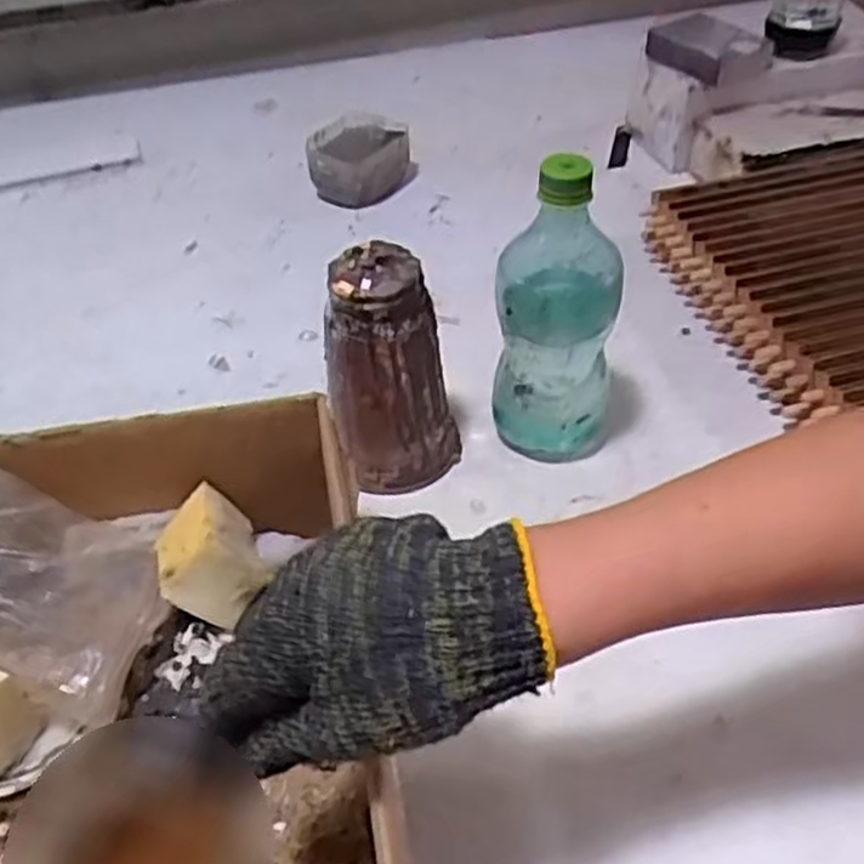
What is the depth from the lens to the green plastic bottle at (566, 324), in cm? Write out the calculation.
Opposite edges: (564, 151), (554, 462)
Real span parallel to the image plane ≈ 19.6 cm
Span in pixels = √((564 - 554)² + (462 - 151)²) = 311 px
Focal length ≈ 880 px
Depth = focal length · real span / span in pixels = 880 · 19.6 / 311 = 55.5 cm
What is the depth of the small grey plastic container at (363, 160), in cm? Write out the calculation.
Opposite edges: (306, 160), (410, 160)
Real span parallel to the image plane ≈ 10.3 cm
Span in pixels = 410 - 306 = 104 px
Depth = focal length · real span / span in pixels = 880 · 10.3 / 104 = 87.2 cm
